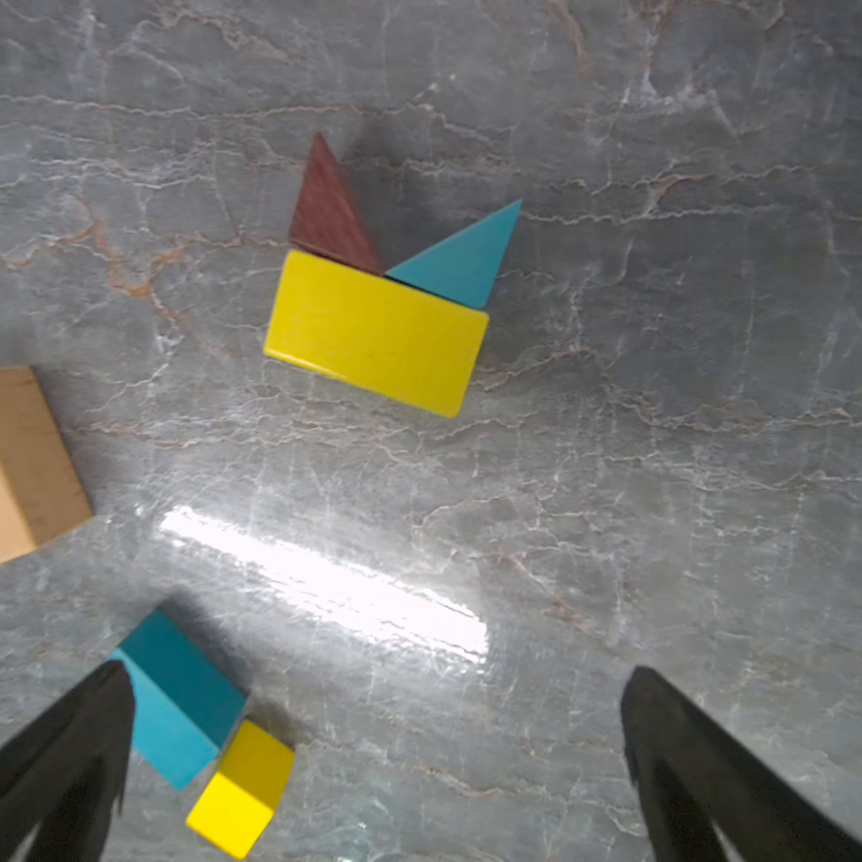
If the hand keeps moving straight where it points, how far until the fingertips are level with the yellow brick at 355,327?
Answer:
Approx. 72 millimetres.
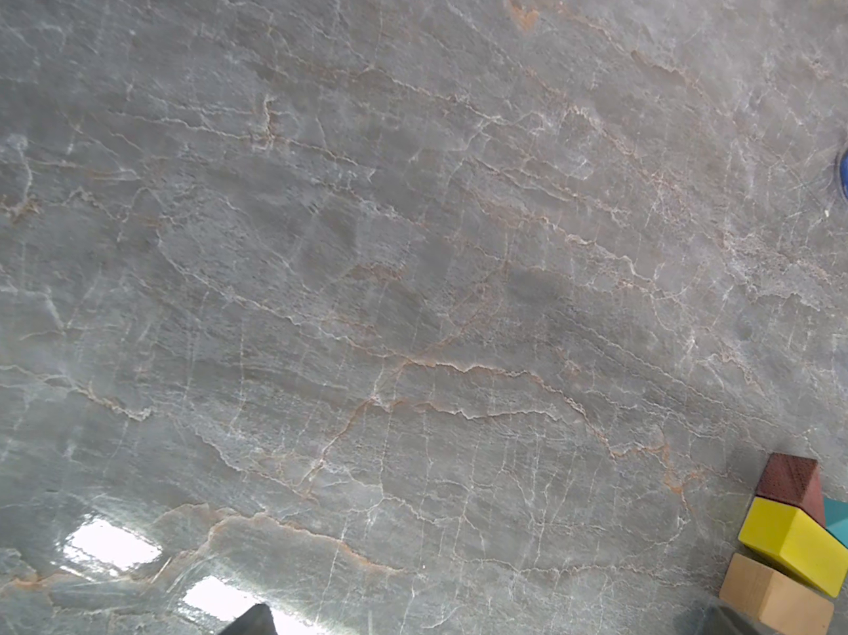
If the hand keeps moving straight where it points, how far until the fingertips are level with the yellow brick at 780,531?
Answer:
Approx. 133 millimetres.
